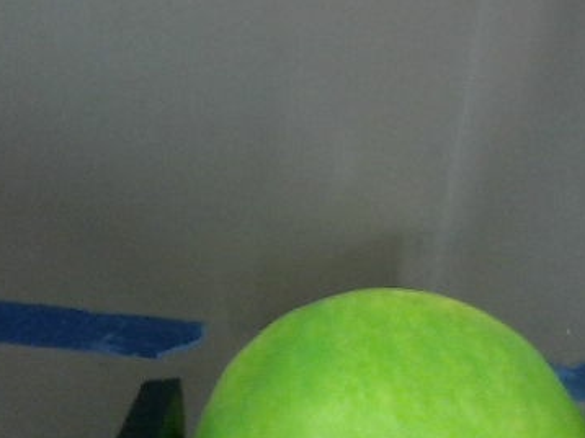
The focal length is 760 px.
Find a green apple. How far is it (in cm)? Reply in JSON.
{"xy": [381, 404], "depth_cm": 13.5}
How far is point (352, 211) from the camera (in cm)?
17.1
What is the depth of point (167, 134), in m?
0.166
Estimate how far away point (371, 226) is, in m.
0.172
